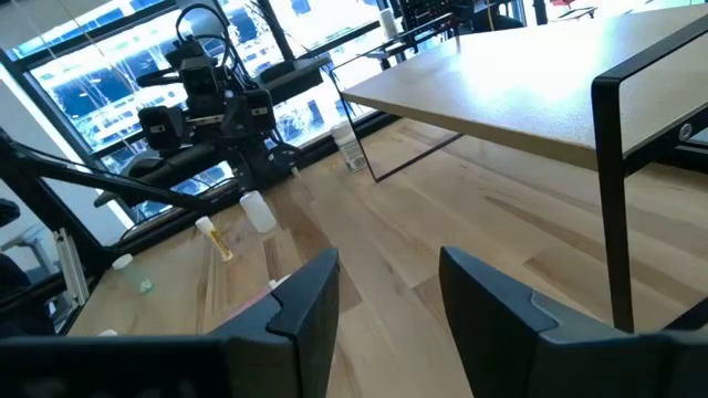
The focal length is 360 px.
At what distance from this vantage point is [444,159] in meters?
0.544

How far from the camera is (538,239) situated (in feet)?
1.105

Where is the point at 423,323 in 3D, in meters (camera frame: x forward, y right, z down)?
(0.305, 0.053, 0.106)

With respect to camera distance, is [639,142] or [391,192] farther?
[391,192]

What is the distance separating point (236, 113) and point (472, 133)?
41.4 cm

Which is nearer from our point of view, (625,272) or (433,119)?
(625,272)

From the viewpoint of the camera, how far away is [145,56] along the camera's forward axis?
2417 millimetres

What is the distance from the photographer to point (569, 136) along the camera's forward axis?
0.557 feet

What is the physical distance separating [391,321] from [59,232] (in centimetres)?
64.6

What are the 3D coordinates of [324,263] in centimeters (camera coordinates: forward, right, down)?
(9.1, -0.9, 1.6)

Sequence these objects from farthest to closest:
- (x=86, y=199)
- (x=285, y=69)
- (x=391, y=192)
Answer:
(x=285, y=69), (x=86, y=199), (x=391, y=192)

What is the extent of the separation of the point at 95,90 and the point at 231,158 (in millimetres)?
2381

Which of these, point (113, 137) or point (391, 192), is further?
point (113, 137)

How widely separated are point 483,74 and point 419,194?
0.667ft

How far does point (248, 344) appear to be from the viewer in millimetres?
38

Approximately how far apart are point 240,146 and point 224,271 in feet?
0.953

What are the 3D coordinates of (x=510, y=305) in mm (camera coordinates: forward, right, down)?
(69, 29, 21)

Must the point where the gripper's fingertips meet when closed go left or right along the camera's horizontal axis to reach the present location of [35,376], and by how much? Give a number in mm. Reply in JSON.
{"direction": "left", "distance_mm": 43}

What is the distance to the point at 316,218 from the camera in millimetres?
538

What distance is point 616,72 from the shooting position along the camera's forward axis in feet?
0.443

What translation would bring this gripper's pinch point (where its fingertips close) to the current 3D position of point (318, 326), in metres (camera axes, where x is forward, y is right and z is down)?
(-0.038, -0.019, 0.007)

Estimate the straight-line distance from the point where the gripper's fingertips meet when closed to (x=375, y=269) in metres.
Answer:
0.284

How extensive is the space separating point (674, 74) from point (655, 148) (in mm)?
77

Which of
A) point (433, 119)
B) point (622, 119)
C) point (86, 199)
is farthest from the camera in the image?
point (86, 199)

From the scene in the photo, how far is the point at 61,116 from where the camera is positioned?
2382 millimetres

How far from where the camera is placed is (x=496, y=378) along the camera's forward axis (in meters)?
0.073

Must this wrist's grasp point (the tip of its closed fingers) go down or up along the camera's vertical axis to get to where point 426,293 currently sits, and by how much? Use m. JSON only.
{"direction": "down", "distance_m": 0.069}
